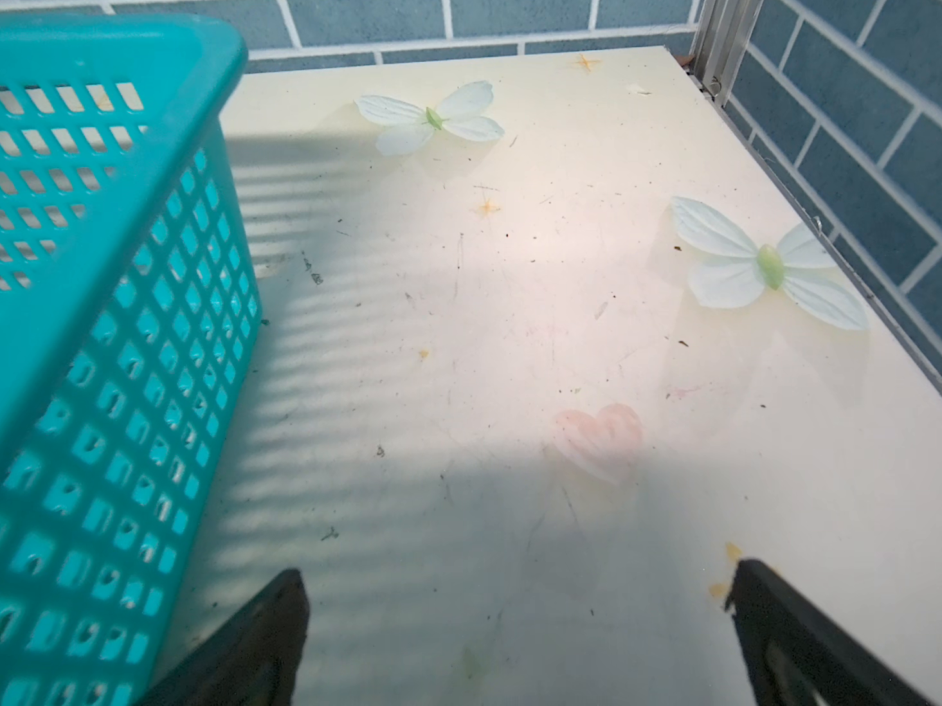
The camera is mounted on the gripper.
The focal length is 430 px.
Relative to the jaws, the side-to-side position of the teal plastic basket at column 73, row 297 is 8.0 cm to the left.
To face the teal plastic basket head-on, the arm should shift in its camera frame up.
